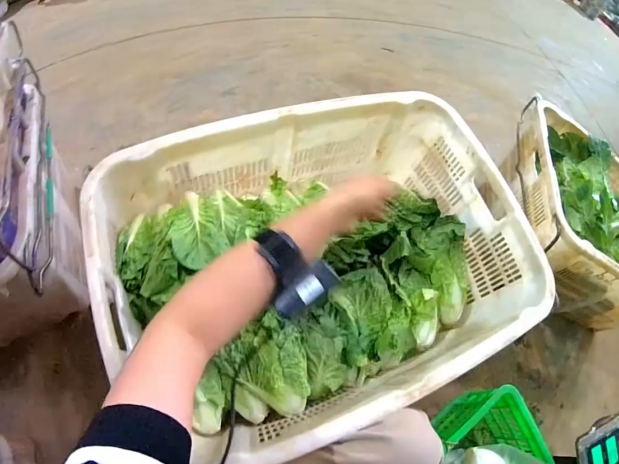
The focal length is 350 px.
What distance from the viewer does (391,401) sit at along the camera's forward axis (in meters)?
0.36

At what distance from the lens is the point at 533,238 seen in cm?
51.1

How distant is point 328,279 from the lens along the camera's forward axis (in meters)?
0.35

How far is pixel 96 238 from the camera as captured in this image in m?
0.40

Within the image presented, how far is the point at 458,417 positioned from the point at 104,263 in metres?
0.67

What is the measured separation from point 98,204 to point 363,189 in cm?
36.3

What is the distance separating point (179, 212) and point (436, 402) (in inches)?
27.71

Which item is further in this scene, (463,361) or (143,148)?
(143,148)

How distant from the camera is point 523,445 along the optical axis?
1.743ft

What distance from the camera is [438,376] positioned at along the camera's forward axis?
0.39 m

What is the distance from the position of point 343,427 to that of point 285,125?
0.46 metres

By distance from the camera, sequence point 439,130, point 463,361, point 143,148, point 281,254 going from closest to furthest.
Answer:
point 281,254
point 463,361
point 143,148
point 439,130

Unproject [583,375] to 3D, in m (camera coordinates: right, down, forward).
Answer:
(0.973, 0.473, 0.840)

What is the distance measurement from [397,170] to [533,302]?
0.43 metres

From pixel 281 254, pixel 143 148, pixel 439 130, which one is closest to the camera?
pixel 281 254

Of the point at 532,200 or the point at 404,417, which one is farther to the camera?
the point at 532,200

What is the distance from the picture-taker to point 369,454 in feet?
1.06

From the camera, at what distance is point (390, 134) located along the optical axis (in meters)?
0.68

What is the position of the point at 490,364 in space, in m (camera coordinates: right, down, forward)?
(0.504, 0.353, 0.800)

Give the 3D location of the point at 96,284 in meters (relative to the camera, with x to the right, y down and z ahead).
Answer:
(-0.269, 0.061, 0.372)

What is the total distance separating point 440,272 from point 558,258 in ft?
0.96

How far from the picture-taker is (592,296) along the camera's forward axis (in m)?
0.75
